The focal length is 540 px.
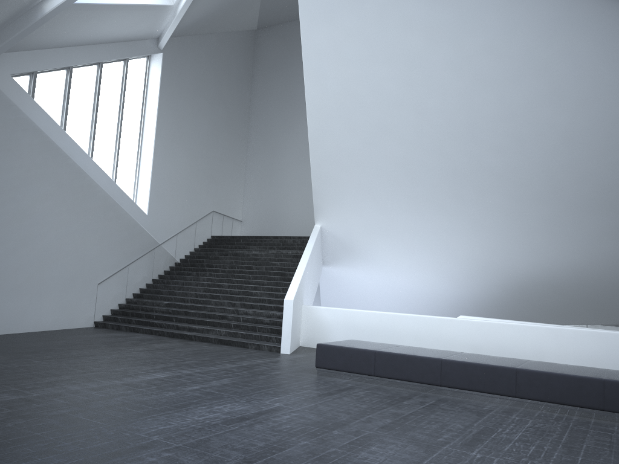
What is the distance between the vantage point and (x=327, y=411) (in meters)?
6.88

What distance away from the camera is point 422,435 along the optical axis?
600 cm

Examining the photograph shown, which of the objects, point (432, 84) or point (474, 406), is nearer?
point (474, 406)

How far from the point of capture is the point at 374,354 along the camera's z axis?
9.19m

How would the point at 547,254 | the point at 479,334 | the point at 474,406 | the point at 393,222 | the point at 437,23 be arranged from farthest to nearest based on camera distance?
the point at 393,222 → the point at 547,254 → the point at 479,334 → the point at 437,23 → the point at 474,406

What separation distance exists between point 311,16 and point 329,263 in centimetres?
964

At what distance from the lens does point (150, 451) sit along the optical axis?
487 cm

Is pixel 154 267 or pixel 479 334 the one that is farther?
pixel 154 267

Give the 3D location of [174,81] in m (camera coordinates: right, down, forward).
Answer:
(-5.04, -5.63, 20.00)

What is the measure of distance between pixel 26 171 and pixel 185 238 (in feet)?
27.8

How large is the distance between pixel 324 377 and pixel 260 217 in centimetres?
1732

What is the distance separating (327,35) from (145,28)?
283 inches

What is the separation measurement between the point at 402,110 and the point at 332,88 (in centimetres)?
199

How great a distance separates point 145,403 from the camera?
6.70 m

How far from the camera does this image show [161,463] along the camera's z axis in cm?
457

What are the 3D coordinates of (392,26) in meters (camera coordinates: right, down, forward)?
(1.79, -4.44, 11.56)

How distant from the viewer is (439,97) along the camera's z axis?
12180mm

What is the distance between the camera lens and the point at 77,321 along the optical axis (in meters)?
15.2

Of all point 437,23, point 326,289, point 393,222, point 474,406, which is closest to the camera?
point 474,406

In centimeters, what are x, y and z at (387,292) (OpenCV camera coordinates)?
(278, 214, 1905)

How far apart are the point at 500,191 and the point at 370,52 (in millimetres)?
4579

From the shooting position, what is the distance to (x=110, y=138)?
17387 mm

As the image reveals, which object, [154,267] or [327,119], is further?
[154,267]
